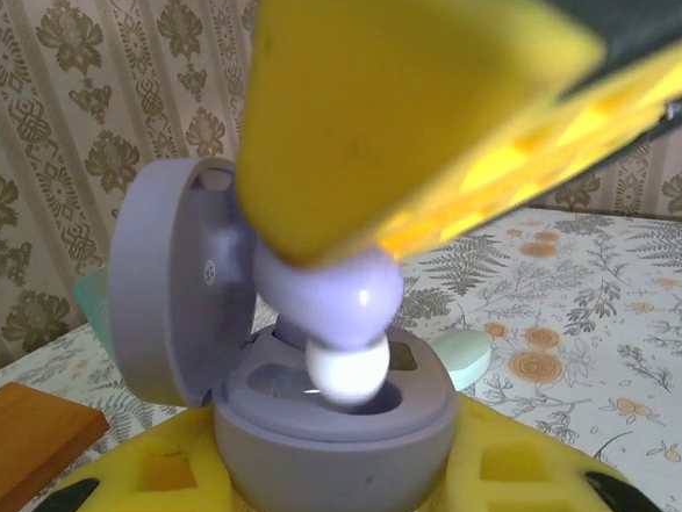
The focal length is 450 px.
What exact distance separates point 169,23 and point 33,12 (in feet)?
0.513

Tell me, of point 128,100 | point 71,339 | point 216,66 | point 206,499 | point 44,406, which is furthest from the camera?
point 216,66

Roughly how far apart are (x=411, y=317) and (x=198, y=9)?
48.2cm

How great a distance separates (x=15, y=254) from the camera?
1.495 ft

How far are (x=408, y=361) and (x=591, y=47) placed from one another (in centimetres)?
5.8

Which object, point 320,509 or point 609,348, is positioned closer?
point 320,509

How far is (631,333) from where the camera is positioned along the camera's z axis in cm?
38.1

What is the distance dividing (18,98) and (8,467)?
344 millimetres

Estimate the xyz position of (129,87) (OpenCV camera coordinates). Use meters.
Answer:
(-0.250, -0.199, 0.528)

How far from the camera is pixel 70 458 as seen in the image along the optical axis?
0.321 m

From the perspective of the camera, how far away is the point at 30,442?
321mm

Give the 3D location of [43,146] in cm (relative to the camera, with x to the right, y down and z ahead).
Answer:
(-31.1, -11.4, 46.3)

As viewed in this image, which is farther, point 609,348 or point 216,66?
point 216,66

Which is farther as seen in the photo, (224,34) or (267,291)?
(224,34)

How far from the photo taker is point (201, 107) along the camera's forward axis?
0.613 meters

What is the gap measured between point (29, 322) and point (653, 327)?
23.89 inches

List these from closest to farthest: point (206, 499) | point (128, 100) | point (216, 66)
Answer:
point (206, 499) < point (128, 100) < point (216, 66)

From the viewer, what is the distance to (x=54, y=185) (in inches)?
18.76

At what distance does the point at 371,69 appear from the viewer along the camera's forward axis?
0.041m

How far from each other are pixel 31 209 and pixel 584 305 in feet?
1.838

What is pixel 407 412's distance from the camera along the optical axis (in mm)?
61

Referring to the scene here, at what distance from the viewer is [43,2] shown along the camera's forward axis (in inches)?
17.52

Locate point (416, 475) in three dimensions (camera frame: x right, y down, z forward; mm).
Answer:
(10, 30, 61)
